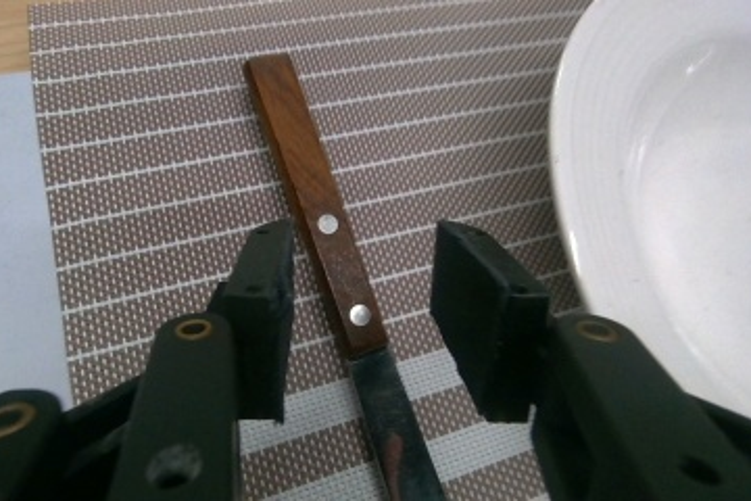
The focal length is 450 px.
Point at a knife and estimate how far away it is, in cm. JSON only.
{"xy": [409, 474], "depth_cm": 11.8}
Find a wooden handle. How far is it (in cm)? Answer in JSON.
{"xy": [272, 78], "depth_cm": 14.5}
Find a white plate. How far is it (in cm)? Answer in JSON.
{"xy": [656, 120], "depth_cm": 15.6}
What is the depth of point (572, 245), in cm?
11.0
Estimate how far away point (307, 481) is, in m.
0.119
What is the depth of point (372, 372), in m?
0.125
